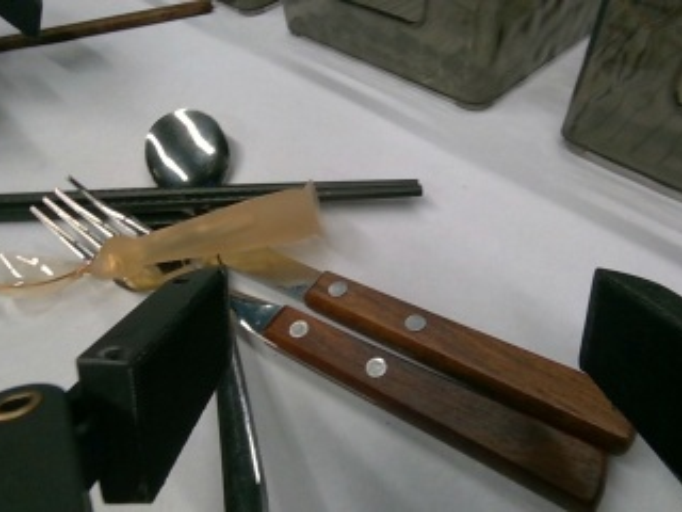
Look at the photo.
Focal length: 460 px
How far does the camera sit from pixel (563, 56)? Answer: Pixel (563, 56) sits about 0.239 metres away.
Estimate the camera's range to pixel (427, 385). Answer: 0.123 metres.
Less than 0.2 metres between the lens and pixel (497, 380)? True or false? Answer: True.
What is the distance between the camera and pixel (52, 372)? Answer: Roughly 0.149 metres.
